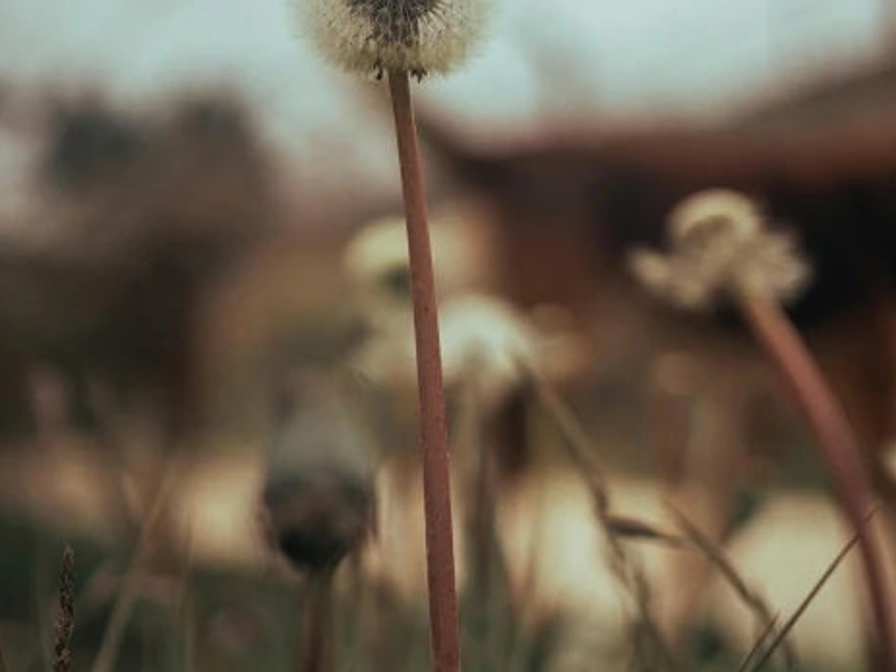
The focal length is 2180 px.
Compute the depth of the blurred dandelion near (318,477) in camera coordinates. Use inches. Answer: 16.8 inches
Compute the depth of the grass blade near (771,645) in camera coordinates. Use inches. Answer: 20.5 inches
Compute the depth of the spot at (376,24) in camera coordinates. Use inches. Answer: 18.6 inches
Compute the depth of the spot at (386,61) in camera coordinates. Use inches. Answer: 18.4 inches
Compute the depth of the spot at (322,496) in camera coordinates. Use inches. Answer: 16.7 inches
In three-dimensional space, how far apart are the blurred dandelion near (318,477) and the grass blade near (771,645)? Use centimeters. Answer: 15.1 centimeters
